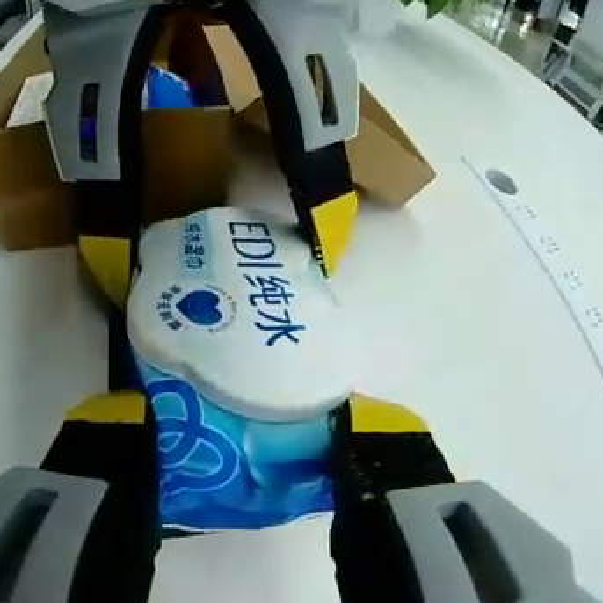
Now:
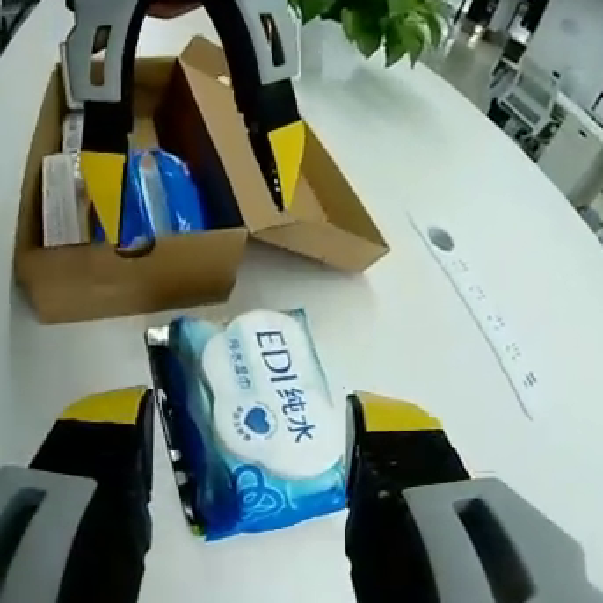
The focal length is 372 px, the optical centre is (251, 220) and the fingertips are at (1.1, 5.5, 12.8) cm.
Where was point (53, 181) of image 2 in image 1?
[30, 95]
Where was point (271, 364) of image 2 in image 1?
[243, 250]
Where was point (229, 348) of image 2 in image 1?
[183, 231]
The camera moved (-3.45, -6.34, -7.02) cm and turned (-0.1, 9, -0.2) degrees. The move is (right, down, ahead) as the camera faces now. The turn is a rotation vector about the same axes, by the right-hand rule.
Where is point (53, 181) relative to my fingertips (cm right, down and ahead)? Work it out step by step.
In image 1: (30, 95)
Lens distortion: too large to triangulate
Depth by eye ≈ 27.1 cm
Right of the camera ≈ -16.1 cm
Down from the camera ≈ -3.2 cm
Offset = (right, down, depth) − fingertips = (-16.1, -3.2, 27.1) − (1.1, 5.5, 12.8) = (-17.2, -8.7, 14.3) cm
If I closed now, would that point be between the fingertips? no
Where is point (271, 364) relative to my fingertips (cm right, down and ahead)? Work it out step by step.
In image 1: (243, 250)
Lens distortion: too large to triangulate
Depth by eye ≈ 21.0 cm
Right of the camera ≈ 1.2 cm
Down from the camera ≈ 8.6 cm
Offset = (right, down, depth) − fingertips = (1.2, 8.6, 21.0) − (1.1, 5.5, 12.8) = (0.1, 3.1, 8.2) cm
If I closed now, would that point be between the fingertips? no
